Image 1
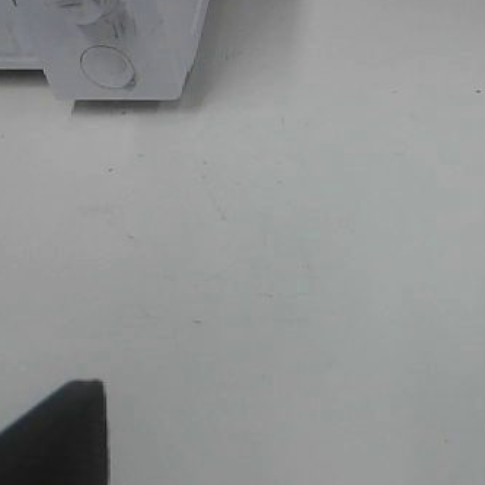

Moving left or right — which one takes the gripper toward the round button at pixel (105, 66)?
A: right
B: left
B
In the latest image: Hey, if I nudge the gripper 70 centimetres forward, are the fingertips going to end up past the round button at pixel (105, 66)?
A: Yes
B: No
A
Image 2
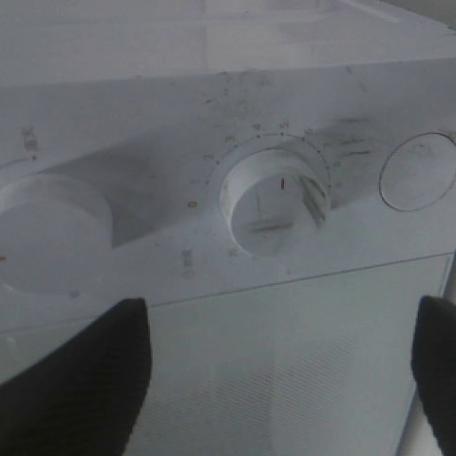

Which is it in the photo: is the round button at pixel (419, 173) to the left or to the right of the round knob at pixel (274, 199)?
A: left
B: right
B
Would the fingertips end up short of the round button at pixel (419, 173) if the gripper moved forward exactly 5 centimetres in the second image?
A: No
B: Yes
B
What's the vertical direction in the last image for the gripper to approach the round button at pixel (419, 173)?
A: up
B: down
A
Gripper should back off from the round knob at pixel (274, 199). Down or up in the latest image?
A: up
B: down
B
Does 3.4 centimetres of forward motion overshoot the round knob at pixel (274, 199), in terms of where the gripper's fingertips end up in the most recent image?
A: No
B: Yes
A
